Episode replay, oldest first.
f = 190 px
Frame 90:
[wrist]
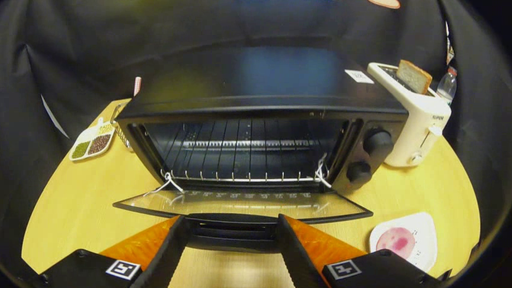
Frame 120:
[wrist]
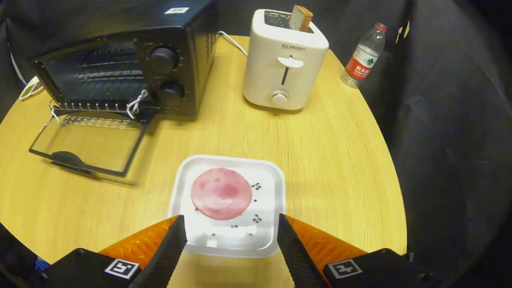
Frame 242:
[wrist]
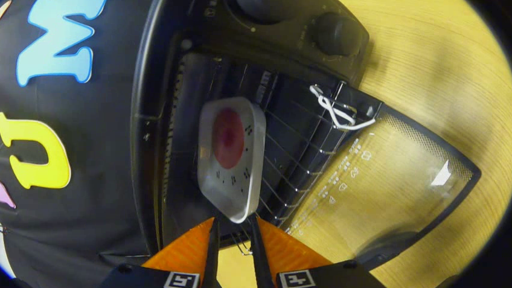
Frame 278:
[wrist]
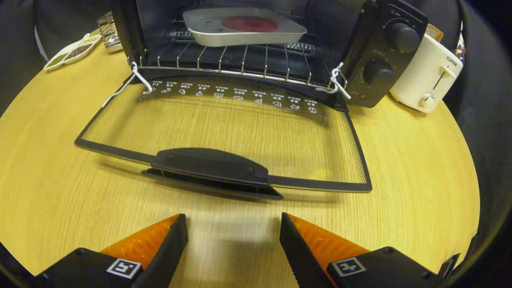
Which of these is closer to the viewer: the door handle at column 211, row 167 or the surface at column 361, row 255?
The surface at column 361, row 255.
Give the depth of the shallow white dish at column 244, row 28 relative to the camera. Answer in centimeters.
Approximately 20.2 cm.
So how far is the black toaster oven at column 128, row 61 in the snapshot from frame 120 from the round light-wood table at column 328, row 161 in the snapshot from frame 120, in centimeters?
Approximately 45.9 cm.
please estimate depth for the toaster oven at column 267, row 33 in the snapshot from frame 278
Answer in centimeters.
Approximately 19.7 cm.
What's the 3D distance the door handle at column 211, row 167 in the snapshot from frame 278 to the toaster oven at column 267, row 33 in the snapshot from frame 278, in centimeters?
Approximately 19.0 cm.
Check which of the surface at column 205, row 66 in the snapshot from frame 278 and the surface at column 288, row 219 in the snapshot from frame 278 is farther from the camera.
The surface at column 205, row 66 in the snapshot from frame 278.
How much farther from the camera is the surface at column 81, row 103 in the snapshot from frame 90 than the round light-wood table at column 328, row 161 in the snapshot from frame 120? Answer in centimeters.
11.3 cm.
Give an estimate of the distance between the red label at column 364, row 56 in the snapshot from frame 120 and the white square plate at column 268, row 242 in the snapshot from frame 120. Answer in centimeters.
Approximately 48.6 cm.
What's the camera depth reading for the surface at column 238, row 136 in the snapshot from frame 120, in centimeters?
Approximately 32.6 cm.
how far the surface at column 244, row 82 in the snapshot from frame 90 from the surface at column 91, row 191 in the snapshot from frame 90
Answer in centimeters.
Approximately 39.7 cm.
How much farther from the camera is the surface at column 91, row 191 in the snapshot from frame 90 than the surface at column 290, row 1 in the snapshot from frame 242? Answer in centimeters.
21.2 cm.
